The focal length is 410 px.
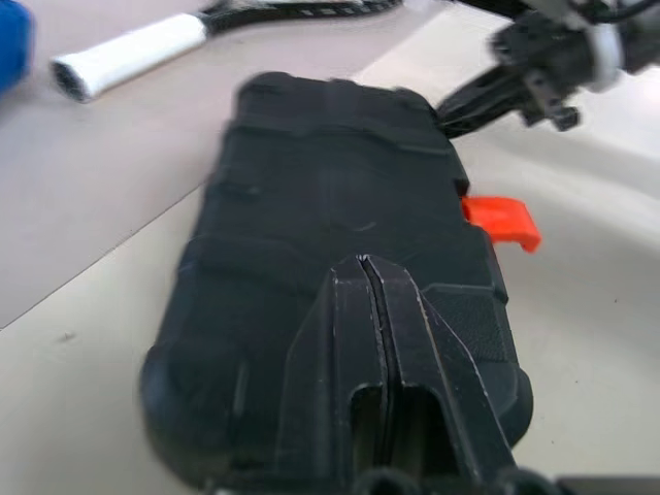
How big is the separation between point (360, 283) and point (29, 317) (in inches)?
6.93

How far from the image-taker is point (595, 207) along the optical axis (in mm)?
283

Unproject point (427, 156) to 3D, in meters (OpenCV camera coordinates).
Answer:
(0.050, -0.047, 0.205)

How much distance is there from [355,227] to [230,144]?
7.3cm

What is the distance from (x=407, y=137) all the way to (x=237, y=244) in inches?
4.54

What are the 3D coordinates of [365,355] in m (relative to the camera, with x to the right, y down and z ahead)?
(0.006, 0.016, 0.061)

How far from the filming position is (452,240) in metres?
0.165

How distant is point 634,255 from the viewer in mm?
257

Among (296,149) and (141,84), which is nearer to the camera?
(296,149)

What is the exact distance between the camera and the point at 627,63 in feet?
0.741

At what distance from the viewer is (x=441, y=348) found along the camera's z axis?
6.4 centimetres

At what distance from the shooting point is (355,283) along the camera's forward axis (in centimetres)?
7.5

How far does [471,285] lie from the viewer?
0.492ft

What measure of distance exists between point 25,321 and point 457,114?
0.840 feet

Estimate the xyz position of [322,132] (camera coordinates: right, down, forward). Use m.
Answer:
(-0.003, -0.058, 0.202)

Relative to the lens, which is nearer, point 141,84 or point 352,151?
point 352,151

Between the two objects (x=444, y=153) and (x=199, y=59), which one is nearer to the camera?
(x=444, y=153)

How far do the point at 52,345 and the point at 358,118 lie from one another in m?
0.180

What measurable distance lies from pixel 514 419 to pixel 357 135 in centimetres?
14.3

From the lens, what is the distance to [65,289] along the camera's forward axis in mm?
191

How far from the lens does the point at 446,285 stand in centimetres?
14.8
